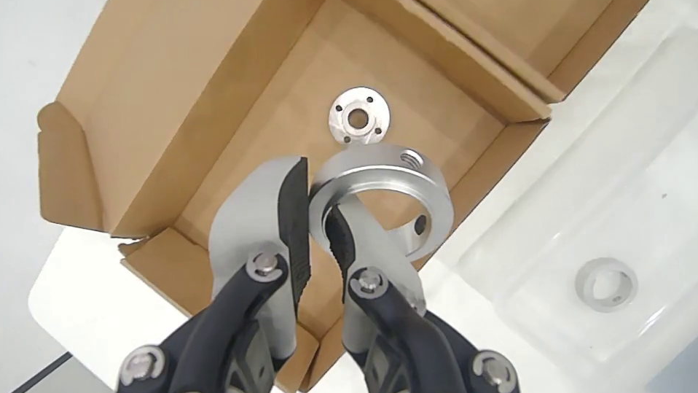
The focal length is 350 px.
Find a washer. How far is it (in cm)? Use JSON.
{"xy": [360, 114], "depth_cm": 32.5}
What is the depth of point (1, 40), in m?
1.14
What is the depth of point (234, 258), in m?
0.10
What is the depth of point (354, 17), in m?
0.32
